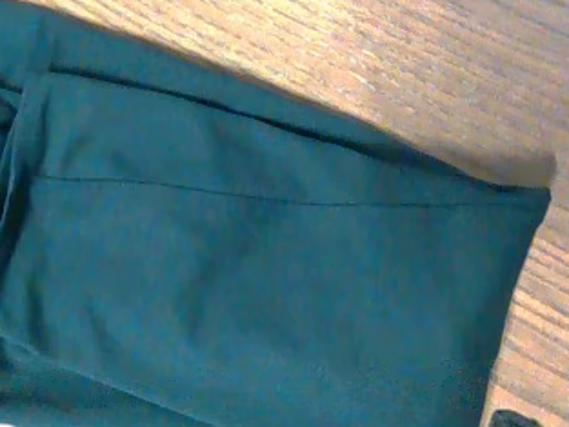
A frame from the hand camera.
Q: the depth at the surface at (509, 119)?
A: 290 mm
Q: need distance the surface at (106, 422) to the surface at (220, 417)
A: 55 mm
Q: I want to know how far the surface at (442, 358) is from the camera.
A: 272 mm
